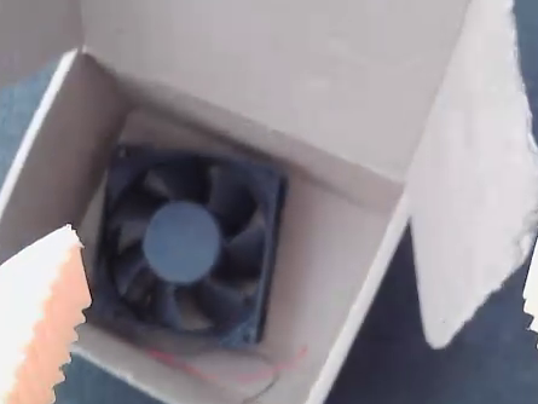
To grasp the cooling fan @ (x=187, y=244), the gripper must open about 9.3 cm.
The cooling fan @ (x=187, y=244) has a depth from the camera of 32.5 cm.
